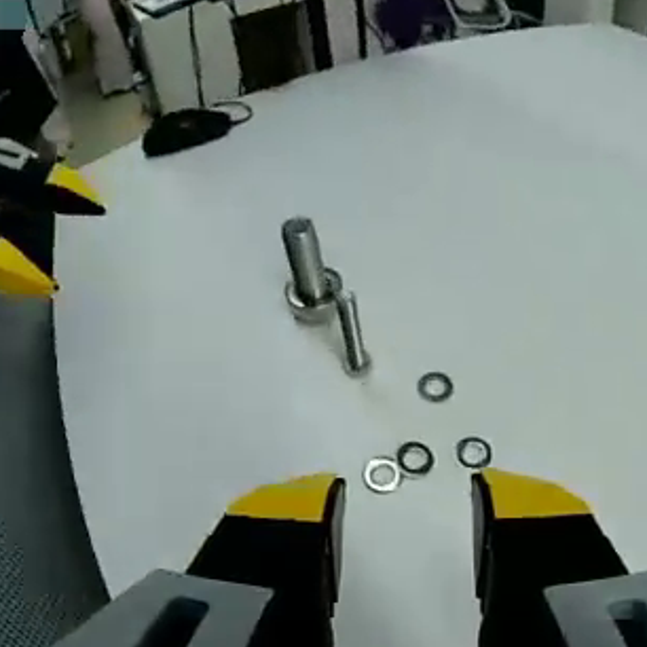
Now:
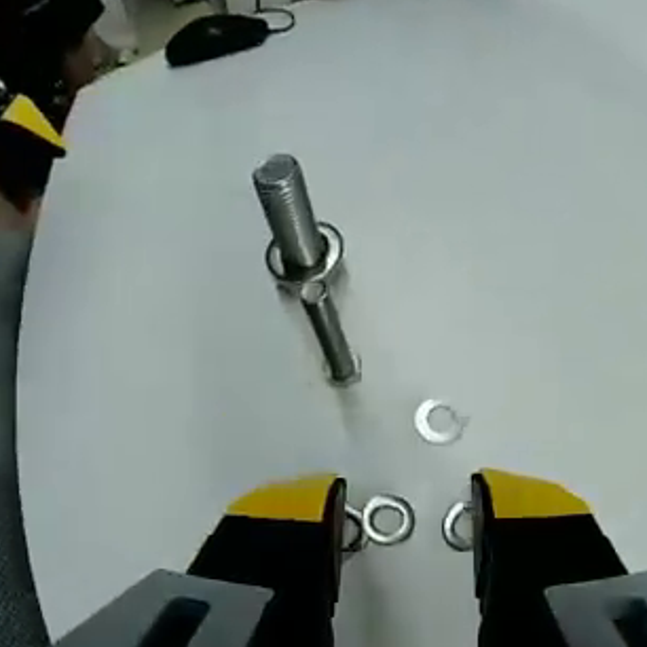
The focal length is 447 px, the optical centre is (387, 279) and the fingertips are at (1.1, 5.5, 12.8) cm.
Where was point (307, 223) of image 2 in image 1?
[317, 266]
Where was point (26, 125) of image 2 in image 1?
[71, 188]
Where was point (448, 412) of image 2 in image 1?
[444, 379]
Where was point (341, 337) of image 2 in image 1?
[359, 332]
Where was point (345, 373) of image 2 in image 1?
[361, 364]
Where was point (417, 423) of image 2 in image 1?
[420, 392]
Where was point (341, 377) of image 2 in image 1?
[358, 368]
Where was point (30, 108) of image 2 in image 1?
[71, 174]
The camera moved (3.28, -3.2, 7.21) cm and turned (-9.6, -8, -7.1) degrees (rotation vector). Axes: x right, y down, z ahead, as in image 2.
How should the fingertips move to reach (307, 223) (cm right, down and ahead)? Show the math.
In image 1: (317, 266)
Lens distortion: small
With the camera's turn undone = (317, 266) rotated by (9.6, 8, 7.1) degrees = (386, 186)
Disparity in x = 386 - 307 = 79 px
Pixels from centre = 386 - 387 = -1 px
Depth = (focal length * move right - pixels from centre * move ahead) / disparity = (447 * 3.28 - (-1) * 7.21) / 79 = (1466.16 - (-7.21)) / 79 = 1473.37 / 79 = 18.7 cm
Right of the camera = (x - centre x) * depth / focal length = (307 - 387) * 18.7 / 447 = -3.3 cm
Down from the camera = (y - centre y) * depth / focal length = (223 - 279) * 18.7 / 447 = -2.3 cm
From the fingertips = (right, down, depth) - fingertips = (-3.3, -2.3, 18.7) - (1.1, 5.5, 12.8) = (-4.4, -7.8, 5.9) cm
Between the fingers? no
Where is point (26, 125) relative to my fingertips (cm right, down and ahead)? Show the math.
In image 1: (71, 188)
Lens distortion: too large to triangulate
Depth ≈ 16.6 cm
Right of the camera ≈ -18.9 cm
Down from the camera ≈ -8.1 cm
From the fingertips = (right, down, depth) - fingertips = (-18.9, -8.1, 16.6) - (1.1, 5.5, 12.8) = (-20.0, -13.6, 3.8) cm
Between the fingers? no
